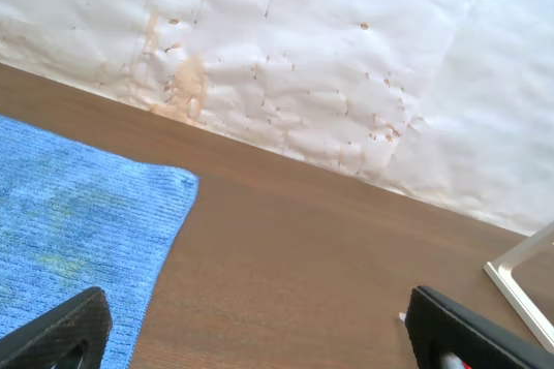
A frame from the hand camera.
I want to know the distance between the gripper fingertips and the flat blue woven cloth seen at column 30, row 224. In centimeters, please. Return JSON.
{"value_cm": 28.9}
